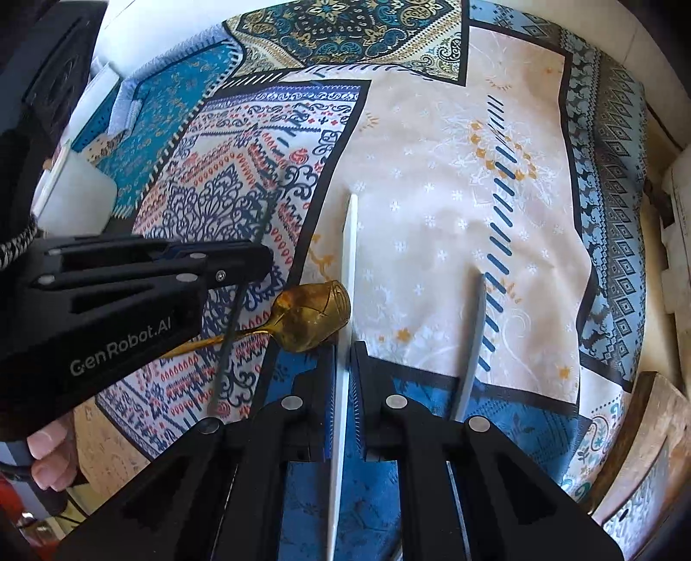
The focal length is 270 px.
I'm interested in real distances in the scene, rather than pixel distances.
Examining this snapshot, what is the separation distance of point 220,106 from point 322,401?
265 mm

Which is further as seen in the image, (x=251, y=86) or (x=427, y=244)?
(x=251, y=86)

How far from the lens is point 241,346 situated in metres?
0.140

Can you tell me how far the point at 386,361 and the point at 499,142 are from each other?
145 millimetres

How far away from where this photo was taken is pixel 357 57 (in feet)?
0.592

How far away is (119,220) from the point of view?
0.193m

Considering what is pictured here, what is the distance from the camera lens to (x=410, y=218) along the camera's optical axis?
135 millimetres

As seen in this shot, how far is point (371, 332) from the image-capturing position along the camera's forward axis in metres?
0.128

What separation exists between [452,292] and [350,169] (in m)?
0.091

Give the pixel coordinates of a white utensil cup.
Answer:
(77, 198)

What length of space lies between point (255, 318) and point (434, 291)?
0.096 m

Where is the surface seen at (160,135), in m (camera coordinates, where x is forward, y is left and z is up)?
(0.213, 0.198, 0.167)

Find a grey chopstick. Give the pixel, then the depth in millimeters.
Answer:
(477, 338), 116 millimeters

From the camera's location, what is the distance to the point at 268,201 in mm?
155

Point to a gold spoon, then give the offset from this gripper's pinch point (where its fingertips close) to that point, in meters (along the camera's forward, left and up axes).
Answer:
(311, 308), offset (-0.015, 0.013, 0.026)

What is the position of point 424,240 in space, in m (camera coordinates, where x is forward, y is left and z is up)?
(0.132, -0.045, 0.023)

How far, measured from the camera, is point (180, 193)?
17.7cm

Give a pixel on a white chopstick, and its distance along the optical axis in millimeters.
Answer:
[349,267], 133 millimeters

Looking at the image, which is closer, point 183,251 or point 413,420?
point 413,420

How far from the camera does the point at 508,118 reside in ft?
0.460

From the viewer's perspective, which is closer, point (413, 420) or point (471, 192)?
point (413, 420)
